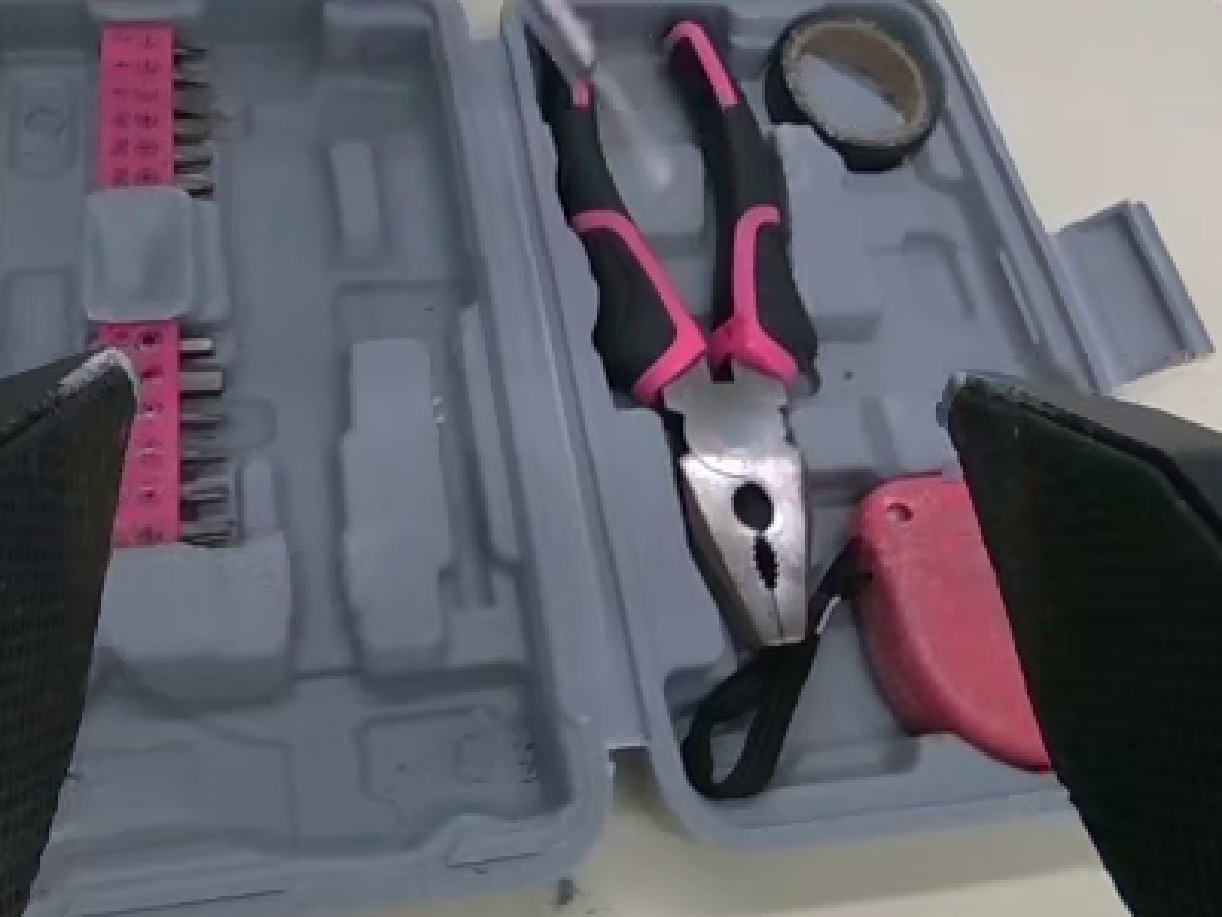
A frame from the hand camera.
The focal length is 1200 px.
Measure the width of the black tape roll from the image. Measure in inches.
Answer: 1.6 inches
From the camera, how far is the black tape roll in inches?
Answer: 12.1 inches
